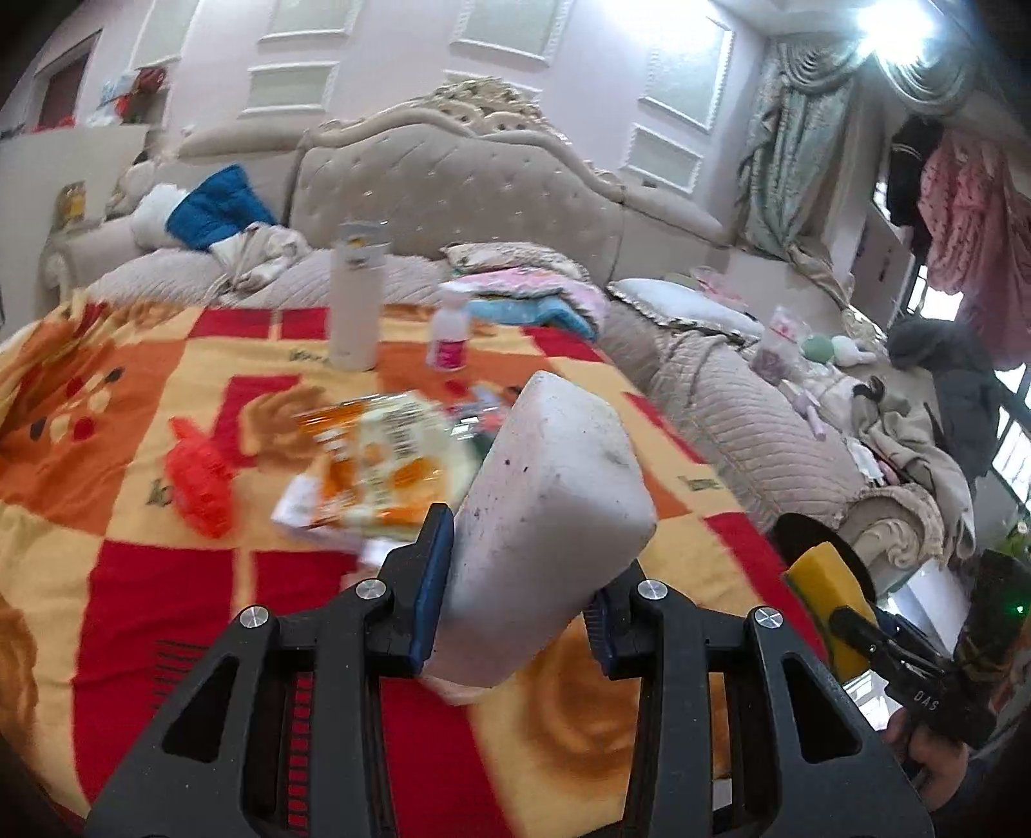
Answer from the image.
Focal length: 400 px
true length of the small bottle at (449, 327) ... 11.0 centimeters
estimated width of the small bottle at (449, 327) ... 4.9 centimeters
